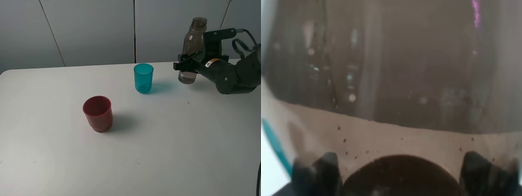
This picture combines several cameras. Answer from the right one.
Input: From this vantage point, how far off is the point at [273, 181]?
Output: ~0.271 meters
